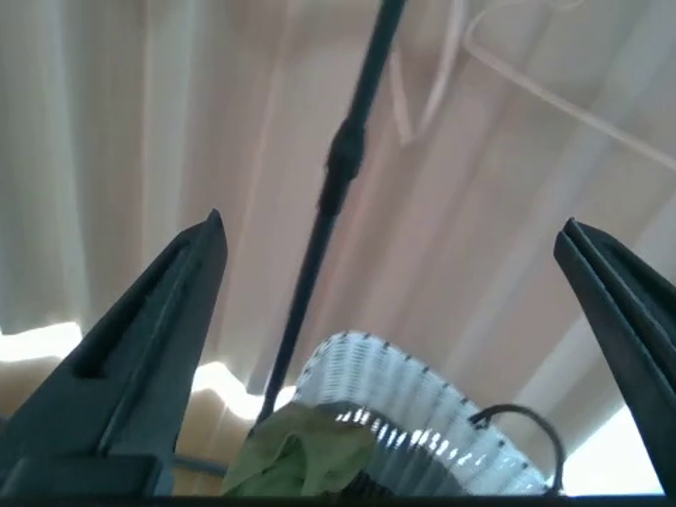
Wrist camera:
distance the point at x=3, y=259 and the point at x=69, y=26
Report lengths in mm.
518
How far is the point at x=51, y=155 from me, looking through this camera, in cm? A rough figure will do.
75
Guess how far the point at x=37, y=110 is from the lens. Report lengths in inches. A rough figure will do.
28
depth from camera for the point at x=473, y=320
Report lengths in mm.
900
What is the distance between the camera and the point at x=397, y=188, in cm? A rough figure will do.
75
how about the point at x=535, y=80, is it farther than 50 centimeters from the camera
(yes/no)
yes
